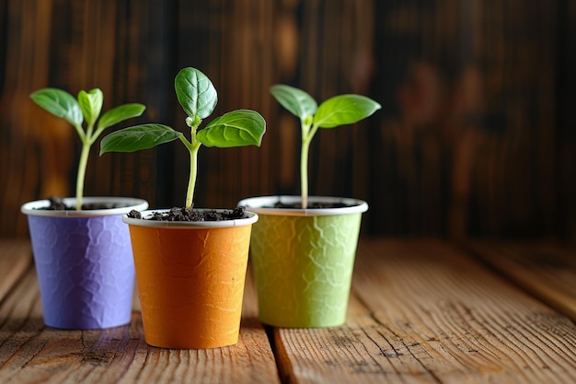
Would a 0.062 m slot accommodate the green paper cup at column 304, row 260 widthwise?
nope

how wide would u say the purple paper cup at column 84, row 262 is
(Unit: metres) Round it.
around 0.08 m

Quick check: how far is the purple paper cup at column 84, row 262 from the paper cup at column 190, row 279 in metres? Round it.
around 0.09 m

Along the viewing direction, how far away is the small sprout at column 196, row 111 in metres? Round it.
around 0.68 m

